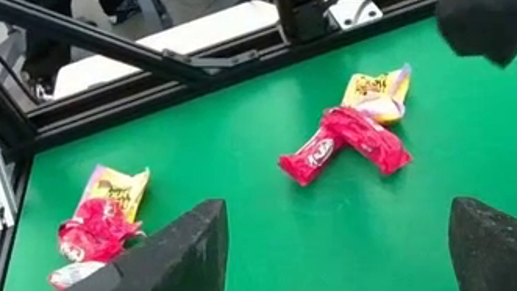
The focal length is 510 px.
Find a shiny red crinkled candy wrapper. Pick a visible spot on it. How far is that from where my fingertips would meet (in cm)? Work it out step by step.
Where the fingertips would meet: at (339, 225), depth ≈ 10.9 cm
Shiny red crinkled candy wrapper: at (92, 235), depth ≈ 44.2 cm
Forward = object depth − fingertip depth = 44.2 − 10.9 = 33.3 cm
Right of the fingertips ≈ -18.3 cm
Down from the fingertips ≈ 6.6 cm
Total distance = √(forward² + right² + down²) = √(33.3² + (-18.3)² + 6.6²) = 38.6 cm
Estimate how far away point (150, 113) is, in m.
0.592
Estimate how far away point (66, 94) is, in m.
0.669
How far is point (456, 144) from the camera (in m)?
0.444
